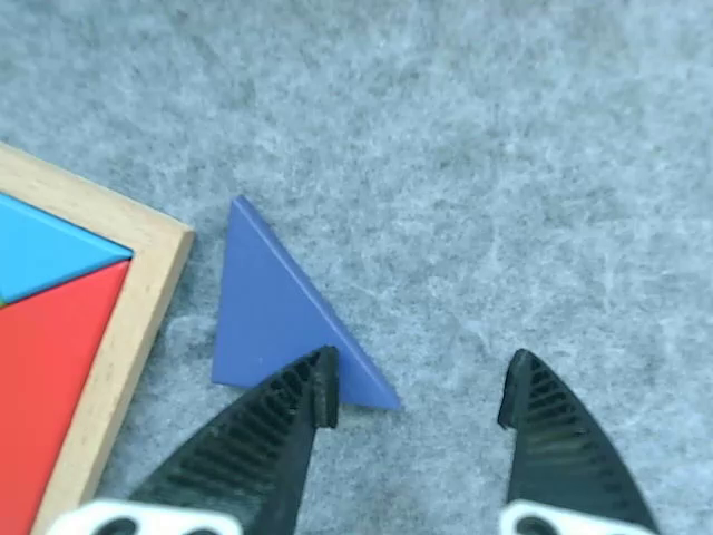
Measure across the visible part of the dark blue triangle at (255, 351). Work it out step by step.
Actual size ~ 3.6 cm
Edges: (215, 383), (323, 299)
Size in pixels = sqrt((323 - 215)**2 + (383 - 299)**2) = 137 px
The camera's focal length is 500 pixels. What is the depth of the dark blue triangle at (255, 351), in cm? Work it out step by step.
Distance from the camera = focal length * actual size / size in pixels = 500 * 3.6 / 137 = 13.1 cm
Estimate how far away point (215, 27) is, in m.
0.12
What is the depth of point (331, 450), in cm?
13.6
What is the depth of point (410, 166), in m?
0.13
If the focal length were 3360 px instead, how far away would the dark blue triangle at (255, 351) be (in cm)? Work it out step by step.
Distance from the camera = focal length * actual size / size in pixels = 3360 * 3.6 / 137 = 88.3 cm
